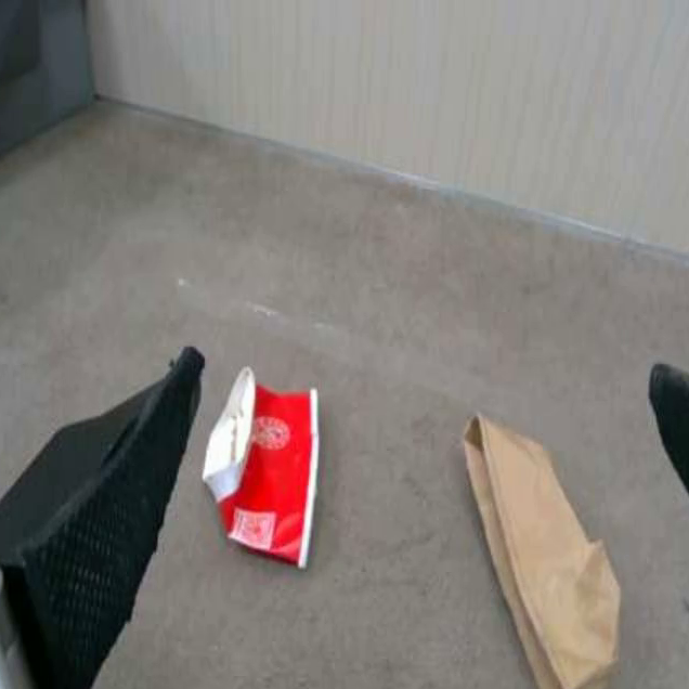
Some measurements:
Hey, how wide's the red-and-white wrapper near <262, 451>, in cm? approximately 10.4 cm
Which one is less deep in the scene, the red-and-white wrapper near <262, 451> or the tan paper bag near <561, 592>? the tan paper bag
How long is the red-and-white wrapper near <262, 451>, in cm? approximately 14.8 cm
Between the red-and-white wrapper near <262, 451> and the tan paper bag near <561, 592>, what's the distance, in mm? approximately 281 mm
